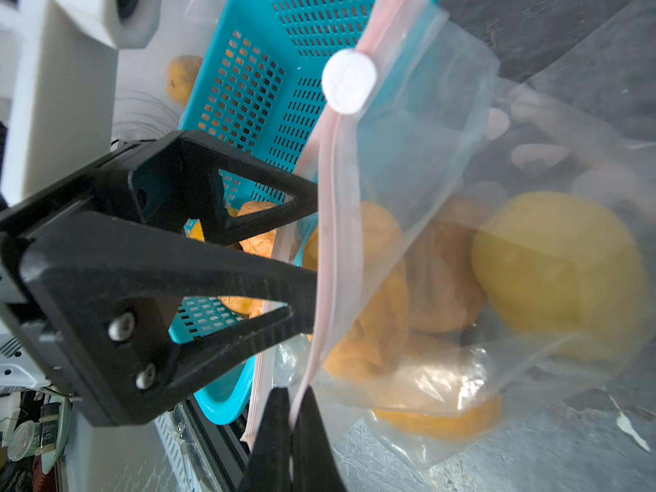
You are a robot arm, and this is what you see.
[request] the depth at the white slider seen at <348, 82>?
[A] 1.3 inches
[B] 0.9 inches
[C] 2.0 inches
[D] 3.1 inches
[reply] [D]
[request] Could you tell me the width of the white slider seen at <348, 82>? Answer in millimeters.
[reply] 16 millimeters
